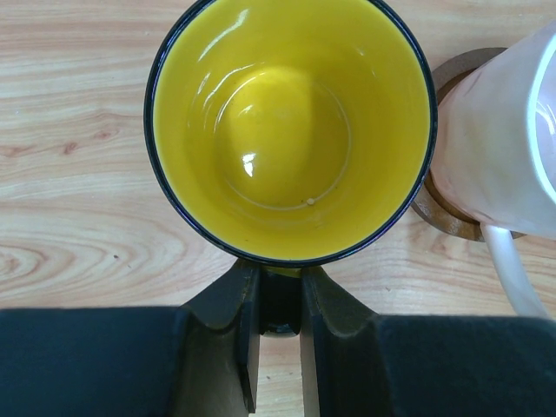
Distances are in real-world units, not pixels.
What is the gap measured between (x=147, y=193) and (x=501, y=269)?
7.65 inches

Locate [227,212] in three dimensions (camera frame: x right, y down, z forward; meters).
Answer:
(-0.021, 0.000, 0.126)

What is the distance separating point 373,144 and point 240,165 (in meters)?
0.055

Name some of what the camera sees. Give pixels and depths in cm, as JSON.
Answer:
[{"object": "pink cup", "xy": [499, 148], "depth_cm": 12.0}, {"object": "yellow cup", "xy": [291, 130], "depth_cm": 14.5}, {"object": "dark brown coaster", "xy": [441, 217], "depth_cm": 19.4}]

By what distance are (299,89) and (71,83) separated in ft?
0.470

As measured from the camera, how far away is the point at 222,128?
141mm

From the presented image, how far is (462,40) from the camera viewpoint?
0.649 ft

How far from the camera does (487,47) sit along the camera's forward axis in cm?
19.8

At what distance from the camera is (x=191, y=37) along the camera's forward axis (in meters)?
0.105

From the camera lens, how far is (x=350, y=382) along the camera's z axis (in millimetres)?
45

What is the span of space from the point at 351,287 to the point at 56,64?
0.217 meters

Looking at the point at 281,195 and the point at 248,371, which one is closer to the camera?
the point at 248,371

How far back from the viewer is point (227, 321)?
0.067 metres

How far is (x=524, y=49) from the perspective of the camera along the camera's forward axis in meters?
0.115

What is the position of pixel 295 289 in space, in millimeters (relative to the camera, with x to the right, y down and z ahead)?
(4, 27, 116)

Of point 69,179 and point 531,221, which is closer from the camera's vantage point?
point 531,221

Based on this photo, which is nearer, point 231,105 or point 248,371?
point 248,371

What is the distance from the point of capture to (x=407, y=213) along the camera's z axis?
203mm
